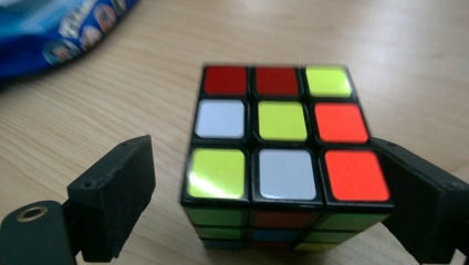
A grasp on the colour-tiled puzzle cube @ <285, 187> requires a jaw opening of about 0.048 m.
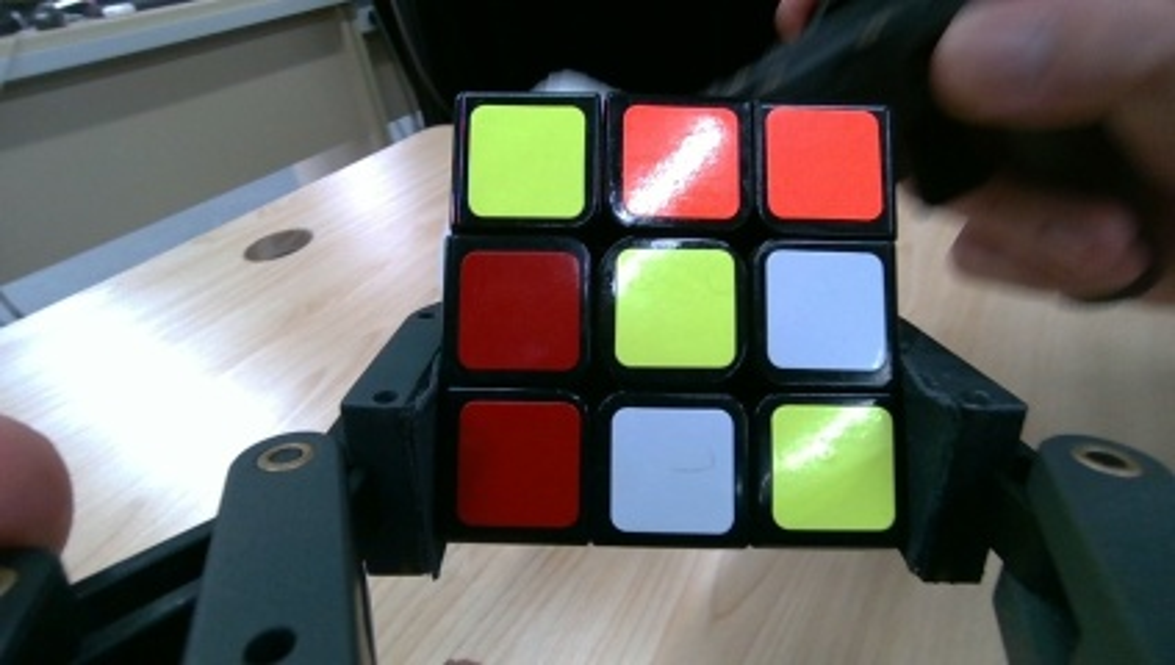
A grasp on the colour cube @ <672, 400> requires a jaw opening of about 0.061 m.
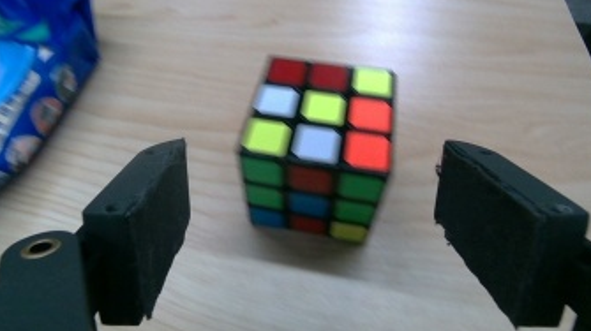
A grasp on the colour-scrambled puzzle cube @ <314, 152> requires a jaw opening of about 0.055 m.
